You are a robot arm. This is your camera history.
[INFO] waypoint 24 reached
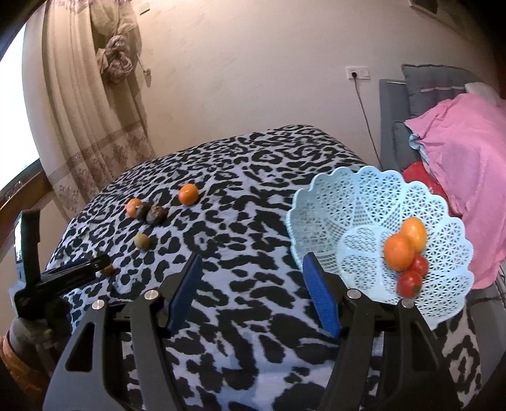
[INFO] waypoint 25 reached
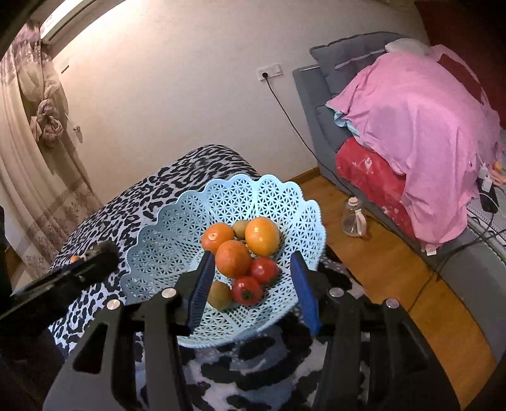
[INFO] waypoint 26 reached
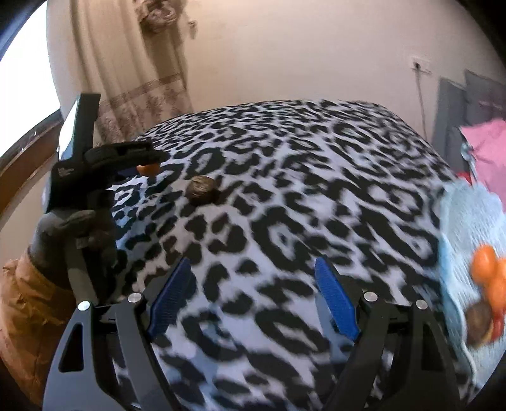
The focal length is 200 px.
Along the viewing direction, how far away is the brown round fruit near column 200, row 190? 23.0 cm.
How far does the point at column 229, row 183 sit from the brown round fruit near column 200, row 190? 4.2 cm.
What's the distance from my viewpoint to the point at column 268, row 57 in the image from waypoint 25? 103.8 cm.
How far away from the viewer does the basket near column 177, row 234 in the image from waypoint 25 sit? 25.4 cm.
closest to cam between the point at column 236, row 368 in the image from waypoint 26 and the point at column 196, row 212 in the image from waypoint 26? The point at column 236, row 368 in the image from waypoint 26.
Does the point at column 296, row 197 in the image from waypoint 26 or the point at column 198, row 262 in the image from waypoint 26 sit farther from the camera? The point at column 296, row 197 in the image from waypoint 26.
